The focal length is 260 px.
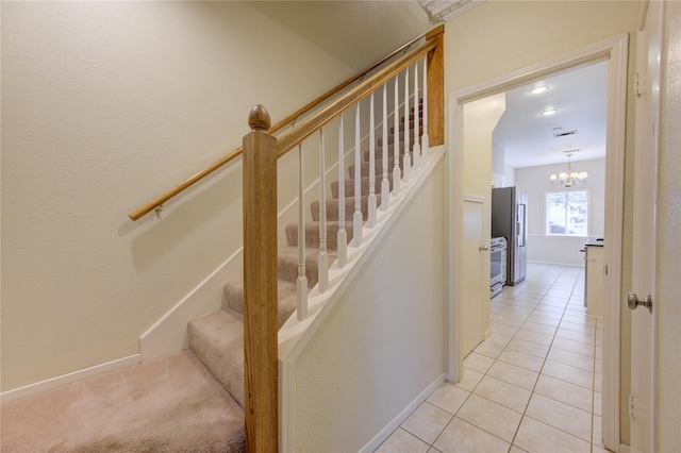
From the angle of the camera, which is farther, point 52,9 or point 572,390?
point 572,390

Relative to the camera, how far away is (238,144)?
2.03m

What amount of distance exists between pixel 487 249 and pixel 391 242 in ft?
5.38

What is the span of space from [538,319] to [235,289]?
144 inches

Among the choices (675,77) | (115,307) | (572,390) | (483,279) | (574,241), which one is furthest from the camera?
(574,241)

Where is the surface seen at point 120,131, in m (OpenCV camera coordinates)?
(-1.33, -0.57, 1.57)

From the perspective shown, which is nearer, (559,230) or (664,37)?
(664,37)

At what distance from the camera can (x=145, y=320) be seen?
1669mm

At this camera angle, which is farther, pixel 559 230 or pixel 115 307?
pixel 559 230

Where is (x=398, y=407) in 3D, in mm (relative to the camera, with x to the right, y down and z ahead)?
(356, 1115, 1601)

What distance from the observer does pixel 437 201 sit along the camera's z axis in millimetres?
1939

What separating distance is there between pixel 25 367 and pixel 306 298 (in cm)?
157

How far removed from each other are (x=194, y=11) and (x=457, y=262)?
8.55ft

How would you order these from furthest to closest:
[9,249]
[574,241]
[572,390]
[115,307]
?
[574,241] → [572,390] → [115,307] → [9,249]

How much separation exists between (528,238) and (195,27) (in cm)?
923

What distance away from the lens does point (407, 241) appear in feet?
5.42

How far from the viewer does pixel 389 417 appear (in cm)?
154

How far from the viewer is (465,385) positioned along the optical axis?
78.2 inches

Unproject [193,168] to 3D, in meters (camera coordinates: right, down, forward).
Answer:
(-1.04, -0.41, 1.84)

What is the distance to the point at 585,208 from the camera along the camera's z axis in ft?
22.8

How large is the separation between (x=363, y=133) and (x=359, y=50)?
0.86 meters

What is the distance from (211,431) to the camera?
1062 millimetres

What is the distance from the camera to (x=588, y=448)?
143 cm
